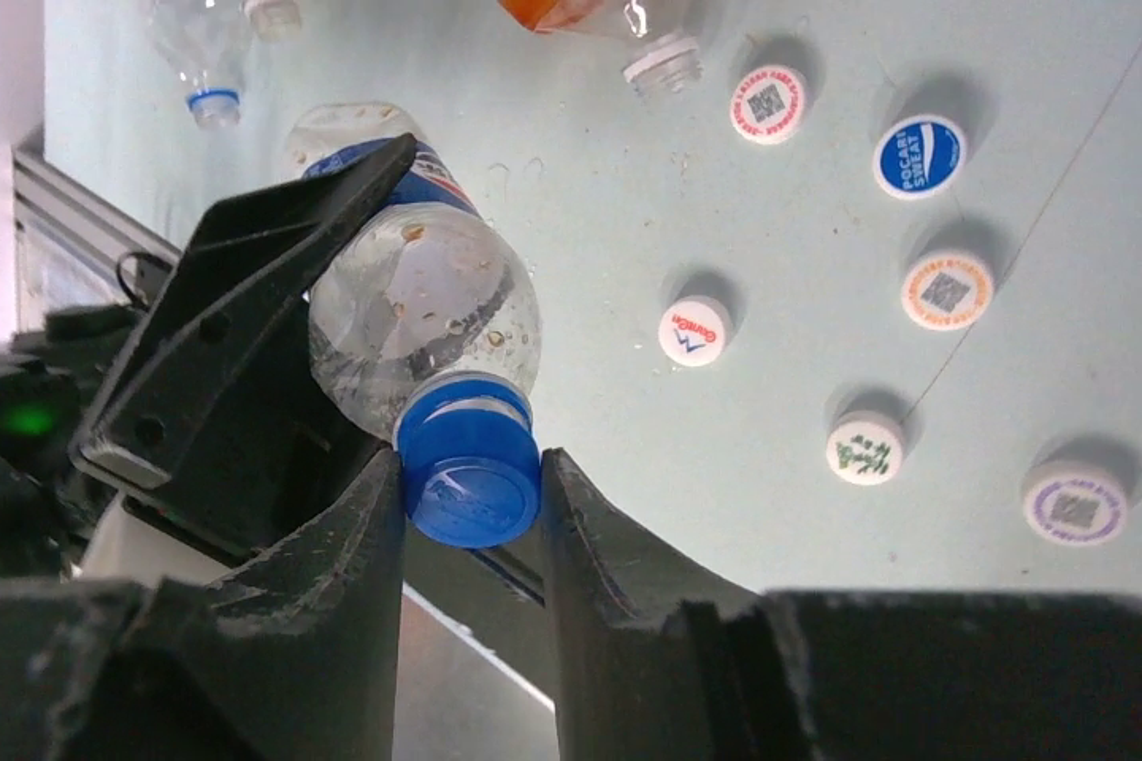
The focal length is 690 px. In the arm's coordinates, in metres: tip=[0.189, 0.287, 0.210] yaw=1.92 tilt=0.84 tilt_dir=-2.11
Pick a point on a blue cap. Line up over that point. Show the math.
Blue cap: at (463, 428)
Where the gripper would land: (473, 463)
Gap right in the picture ≈ 0.003 m
Gap up in the picture ≈ 0.012 m
Picture right, in the arm's axes = (cos(yaw), sin(yaw)) = (cos(1.92), sin(1.92)) = (-0.342, 0.940)
Picture up, in the arm's axes = (-sin(yaw), cos(yaw)) = (-0.940, -0.342)
Move = gap right × picture right + gap up × picture up = 0.003 × (-0.342, 0.940) + 0.012 × (-0.940, -0.342) = (-0.012, -0.001) m
Target = tip + move = (0.189, 0.287) + (-0.012, -0.001) = (0.177, 0.286) m
Distance to move = √((-0.012)² + (-0.001)²) = 0.012 m
Already lined up (within 0.02 m)? 0.012 < 0.02, so yes
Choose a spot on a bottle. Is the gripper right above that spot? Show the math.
Bottle: at (422, 300)
Where the gripper would land: (473, 463)
Gap right in the picture ≈ -0.030 m
Gap up in the picture ≈ 0.031 m
Picture right, in the arm's axes = (cos(yaw), sin(yaw)) = (cos(1.92), sin(1.92)) = (-0.342, 0.940)
Picture up, in the arm's axes = (-sin(yaw), cos(yaw)) = (-0.940, -0.342)
Move = gap right × picture right + gap up × picture up = -0.030 × (-0.342, 0.940) + 0.031 × (-0.940, -0.342) = (-0.019, -0.039) m
Target = tip + move = (0.189, 0.287) + (-0.019, -0.039) = (0.170, 0.248) m
Distance to move = √((-0.019)² + (-0.039)²) = 0.043 m
Lined up (within 0.02 m)? 0.043 ≥ 0.02, so no
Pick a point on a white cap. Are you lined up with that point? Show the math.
White cap: at (949, 281)
Where the gripper would land: (473, 463)
Gap right in the picture ≈ 0.078 m
Gap up in the picture ≈ 0.024 m
Picture right, in the arm's axes = (cos(yaw), sin(yaw)) = (cos(1.92), sin(1.92)) = (-0.342, 0.940)
Picture up, in the arm's axes = (-sin(yaw), cos(yaw)) = (-0.940, -0.342)
Move = gap right × picture right + gap up × picture up = 0.078 × (-0.342, 0.940) + 0.024 × (-0.940, -0.342) = (-0.049, 0.065) m
Target = tip + move = (0.189, 0.287) + (-0.049, 0.065) = (0.140, 0.352) m
Distance to move = √((-0.049)² + 0.065²) = 0.081 m
Lined up (within 0.02 m)? 0.081 ≥ 0.02, so no
